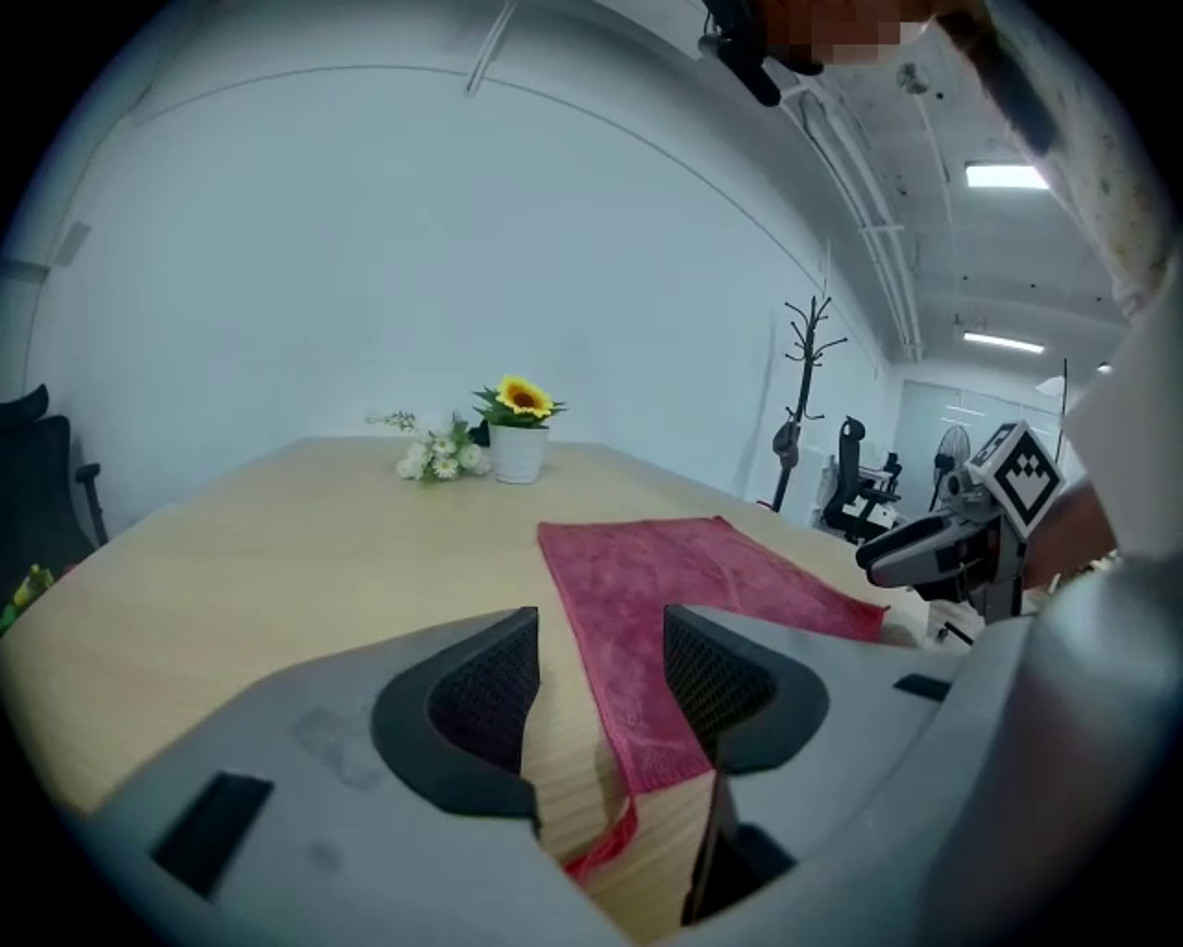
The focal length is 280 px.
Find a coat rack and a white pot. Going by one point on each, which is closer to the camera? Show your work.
Coat rack: at (786, 439), depth ≈ 134.3 cm
White pot: at (520, 448), depth ≈ 44.2 cm
Comparison: 44.2 < 134.3
Closer: white pot
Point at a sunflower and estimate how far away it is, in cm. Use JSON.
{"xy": [520, 396], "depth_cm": 44.3}
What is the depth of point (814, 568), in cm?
28.1
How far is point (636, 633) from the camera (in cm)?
17.7
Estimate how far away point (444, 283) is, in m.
0.677
